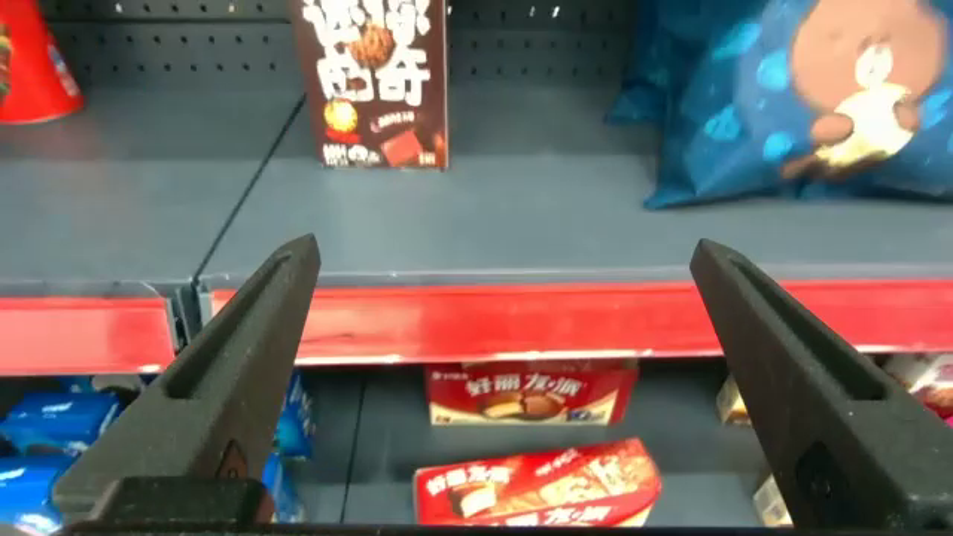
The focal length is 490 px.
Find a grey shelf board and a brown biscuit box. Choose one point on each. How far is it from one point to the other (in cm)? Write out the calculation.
Grey shelf board: pixel (127, 173), depth: about 33.6 cm
Brown biscuit box: pixel (373, 42), depth: about 28.1 cm
Offset across the image: about 19.2 cm
Depth offset = 33.6 - 28.1 = 5.5 cm
Distance = sqrt(offset across the image^2 + depth offset^2) = sqrt(19.2^2 + 5.5^2) = 20.0 cm
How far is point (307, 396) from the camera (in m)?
0.608
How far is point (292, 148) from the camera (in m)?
0.366
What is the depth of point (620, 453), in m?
0.504
